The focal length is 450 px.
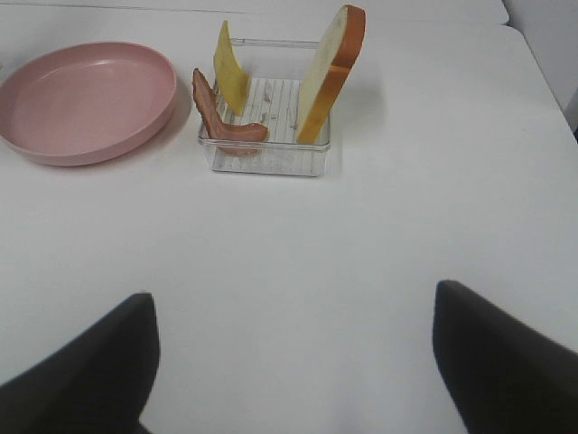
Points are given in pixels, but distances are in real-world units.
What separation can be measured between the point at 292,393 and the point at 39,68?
1.606 ft

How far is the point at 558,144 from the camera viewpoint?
51.3 cm

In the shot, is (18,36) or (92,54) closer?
(92,54)

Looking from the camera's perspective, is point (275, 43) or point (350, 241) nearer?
point (350, 241)

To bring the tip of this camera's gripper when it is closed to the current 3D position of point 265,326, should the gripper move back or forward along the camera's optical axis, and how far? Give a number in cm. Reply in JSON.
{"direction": "forward", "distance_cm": 25.0}

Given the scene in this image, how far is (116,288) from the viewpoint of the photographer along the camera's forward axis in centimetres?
39.3

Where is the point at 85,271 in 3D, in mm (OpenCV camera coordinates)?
(-181, 64, 404)

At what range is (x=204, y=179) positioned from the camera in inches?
18.75

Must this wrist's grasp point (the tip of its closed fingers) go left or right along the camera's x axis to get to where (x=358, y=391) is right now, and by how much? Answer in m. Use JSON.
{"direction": "right", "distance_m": 0.051}

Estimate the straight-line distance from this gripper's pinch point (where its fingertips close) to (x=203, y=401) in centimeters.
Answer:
25.1

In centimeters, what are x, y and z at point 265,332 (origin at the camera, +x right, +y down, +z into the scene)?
(-1.9, 10.7, 36.7)

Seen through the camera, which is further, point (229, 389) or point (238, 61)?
point (238, 61)

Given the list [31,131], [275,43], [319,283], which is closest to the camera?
[319,283]

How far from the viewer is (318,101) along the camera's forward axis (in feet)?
1.49

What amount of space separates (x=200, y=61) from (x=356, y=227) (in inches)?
13.19

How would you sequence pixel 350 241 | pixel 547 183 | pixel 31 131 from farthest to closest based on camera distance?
pixel 31 131 → pixel 547 183 → pixel 350 241

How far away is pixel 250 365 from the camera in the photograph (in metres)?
0.35

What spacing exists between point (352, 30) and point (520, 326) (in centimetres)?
37.8

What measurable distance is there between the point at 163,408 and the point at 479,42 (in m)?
0.61

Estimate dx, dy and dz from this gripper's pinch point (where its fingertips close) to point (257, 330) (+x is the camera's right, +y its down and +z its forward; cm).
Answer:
(-2.6, 7.5, 24.8)

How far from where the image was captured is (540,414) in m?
0.07

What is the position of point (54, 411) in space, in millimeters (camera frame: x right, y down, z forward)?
(-36, 32, 70)

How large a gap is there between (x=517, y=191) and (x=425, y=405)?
0.25m

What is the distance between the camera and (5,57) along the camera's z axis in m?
0.62

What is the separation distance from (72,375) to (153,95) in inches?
20.34

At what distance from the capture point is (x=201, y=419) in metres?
0.33

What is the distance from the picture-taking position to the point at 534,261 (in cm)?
41.3
